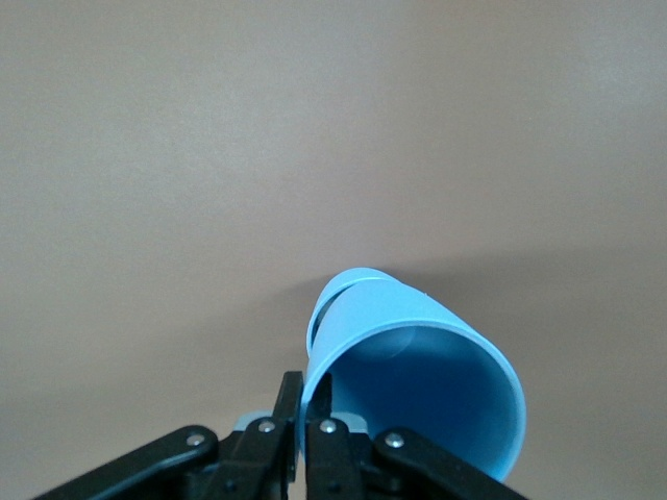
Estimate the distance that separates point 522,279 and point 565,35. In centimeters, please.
approx. 20.3 centimeters

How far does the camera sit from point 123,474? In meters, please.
approx. 0.096 meters

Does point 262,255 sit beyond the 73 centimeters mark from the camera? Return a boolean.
false

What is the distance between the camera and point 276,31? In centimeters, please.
approx. 31.9 centimeters

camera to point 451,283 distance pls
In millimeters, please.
approx. 349 millimeters

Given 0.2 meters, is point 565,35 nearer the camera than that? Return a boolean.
false

